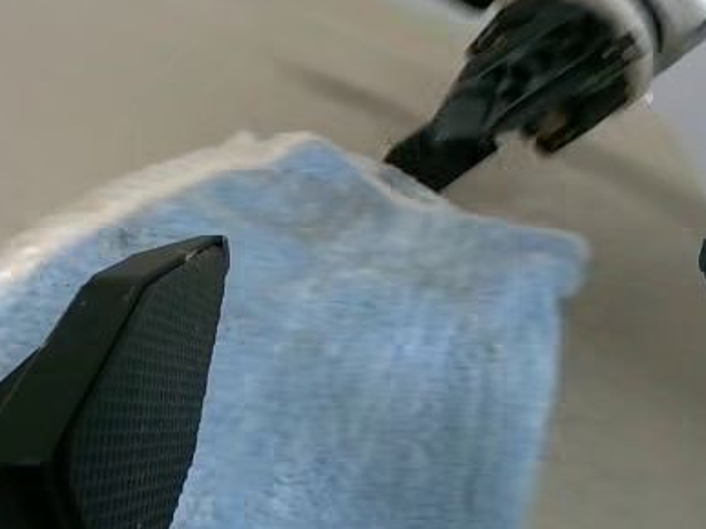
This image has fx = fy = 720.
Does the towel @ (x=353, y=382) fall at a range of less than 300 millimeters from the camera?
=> yes
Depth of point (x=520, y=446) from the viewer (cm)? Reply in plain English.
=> From where the picture was taken, point (x=520, y=446) is about 19 centimeters away.
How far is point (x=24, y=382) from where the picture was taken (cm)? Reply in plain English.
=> Seen from the camera, point (x=24, y=382) lies at a depth of 7 centimeters.
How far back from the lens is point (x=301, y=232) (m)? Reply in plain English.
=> In camera coordinates, point (x=301, y=232) has a depth of 0.24 meters.
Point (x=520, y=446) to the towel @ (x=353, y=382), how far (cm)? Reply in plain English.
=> Point (x=520, y=446) and the towel @ (x=353, y=382) are 5 centimeters apart.
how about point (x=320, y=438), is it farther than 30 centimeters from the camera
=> no
